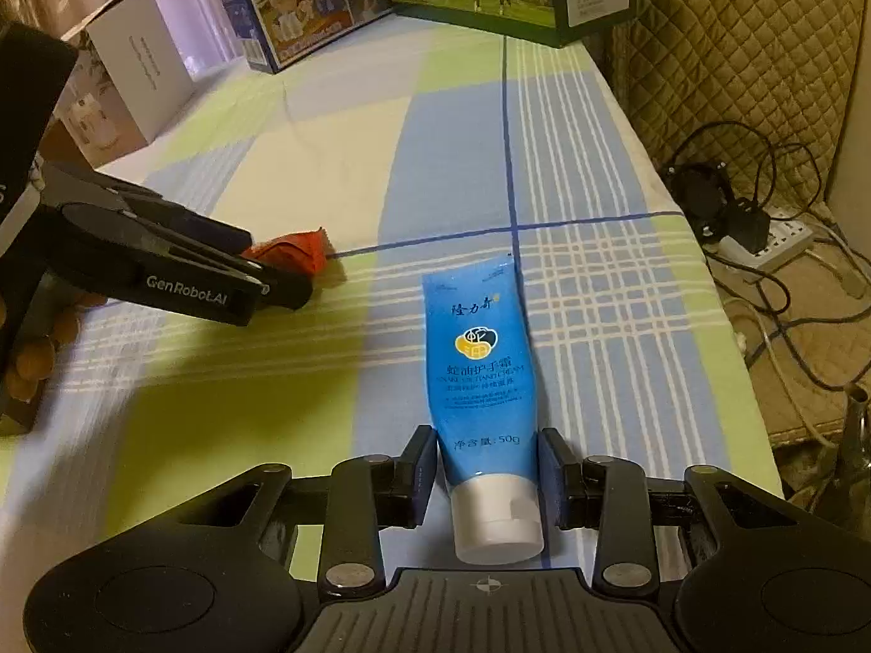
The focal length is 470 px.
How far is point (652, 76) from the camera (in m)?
0.505
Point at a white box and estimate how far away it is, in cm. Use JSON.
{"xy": [129, 84], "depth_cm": 35.8}
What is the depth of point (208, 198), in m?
0.309
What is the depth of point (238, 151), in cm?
34.3
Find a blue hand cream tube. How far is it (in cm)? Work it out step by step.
Position in the image: (480, 374)
Opposite edges: (433, 422), (536, 405)
Span in pixels = √((536 − 433)² + (422 − 405)²) = 104 px
Physical span ≈ 3.2 cm
Distance = focal length × physical span ÷ span in pixels = 470 × 3.2 ÷ 104 = 14.5 cm
